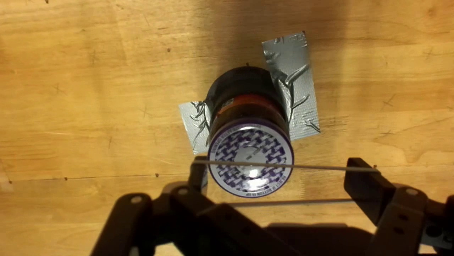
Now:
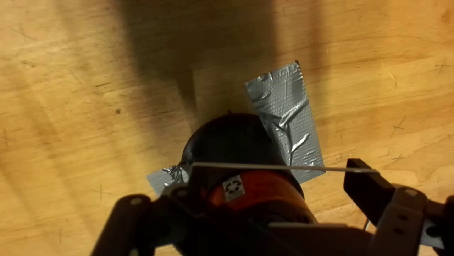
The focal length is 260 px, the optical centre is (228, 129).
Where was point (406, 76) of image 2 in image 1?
[395, 57]
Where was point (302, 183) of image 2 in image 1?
[299, 139]
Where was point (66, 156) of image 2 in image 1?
[128, 78]
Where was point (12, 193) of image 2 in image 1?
[87, 100]
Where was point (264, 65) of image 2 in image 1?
[278, 31]
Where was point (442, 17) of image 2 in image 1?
[428, 11]
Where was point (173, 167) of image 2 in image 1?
[199, 102]
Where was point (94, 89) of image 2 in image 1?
[156, 30]
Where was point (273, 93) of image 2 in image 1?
[282, 55]
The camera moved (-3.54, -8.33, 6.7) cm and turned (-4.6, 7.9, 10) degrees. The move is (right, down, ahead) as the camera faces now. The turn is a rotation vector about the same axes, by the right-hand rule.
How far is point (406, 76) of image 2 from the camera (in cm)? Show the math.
Same point in image 1: (395, 57)
Lens distortion: small
With the camera's turn undone = (395, 57) rotated by (4.6, -7.9, -10) degrees = (337, 16)
Shift in x = 337 - 406 = -69 px
Pixels from centre = 337 - 228 = 109 px
Depth = (focal length * move right - pixels from centre * move ahead) / shift = (260 * (-3.54) - 109 * 6.7) / (-69) = (-920.4 - 730.3) / (-69) = -1650.7 / (-69) = 23.9 cm
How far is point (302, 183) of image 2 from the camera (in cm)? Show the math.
Same point in image 1: (299, 139)
Lens distortion: small
With the camera's turn undone = (299, 139) rotated by (4.6, -7.9, -10) degrees = (261, 109)
Shift in y = 109 - 183 = -74 px
Pixels from centre = 109 - 129 = -20 px
Depth = (focal length * move down - pixels from centre * move ahead) / shift = (260 * (-8.33) - (-20) * 6.7) / (-74) = (-2165.8 - (-134)) / (-74) = -2031.8 / (-74) = 27.5 cm
